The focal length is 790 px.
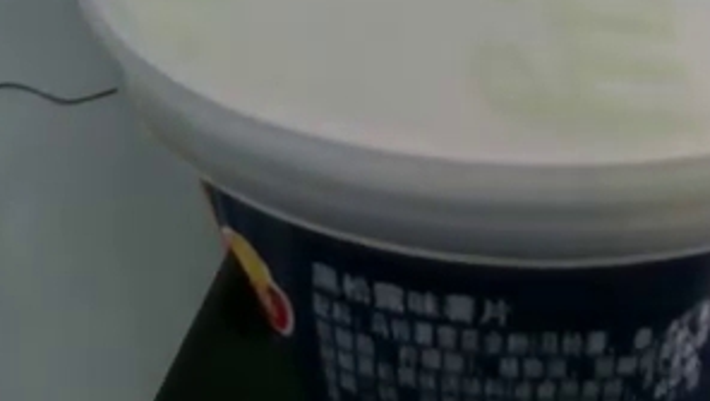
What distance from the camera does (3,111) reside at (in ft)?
5.19

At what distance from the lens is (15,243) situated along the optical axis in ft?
4.53

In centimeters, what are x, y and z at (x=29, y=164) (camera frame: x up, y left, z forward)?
(6.9, 60.0, 148.7)

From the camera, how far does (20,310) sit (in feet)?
4.26

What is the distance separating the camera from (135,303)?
1.27m

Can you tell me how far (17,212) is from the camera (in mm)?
1419

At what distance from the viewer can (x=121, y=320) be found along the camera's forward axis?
49.49 inches

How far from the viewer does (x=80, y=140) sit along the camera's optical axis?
1501mm

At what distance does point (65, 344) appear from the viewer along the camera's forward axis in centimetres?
124.9

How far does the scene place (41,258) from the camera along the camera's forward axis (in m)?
1.35
